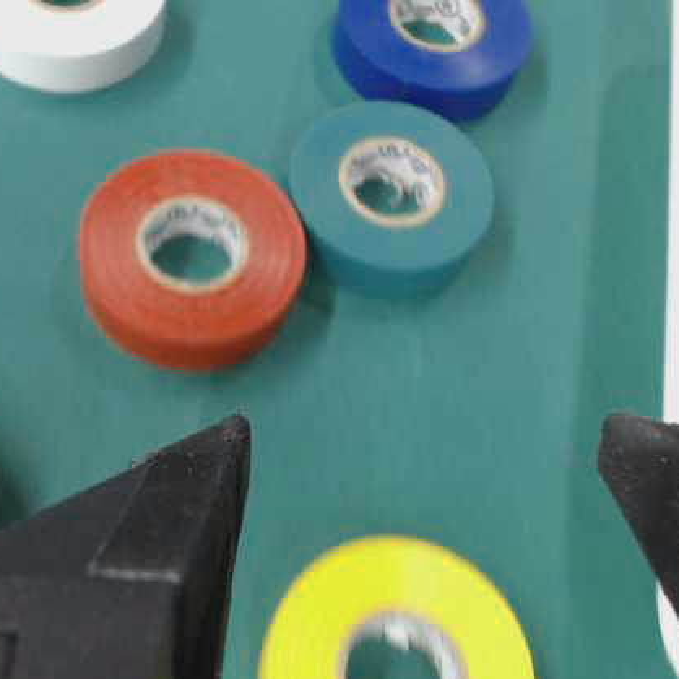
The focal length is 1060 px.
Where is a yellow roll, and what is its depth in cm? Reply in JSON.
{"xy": [463, 592], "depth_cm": 29.9}
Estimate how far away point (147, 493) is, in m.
0.118
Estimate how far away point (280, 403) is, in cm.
34.3
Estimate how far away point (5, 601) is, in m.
0.088
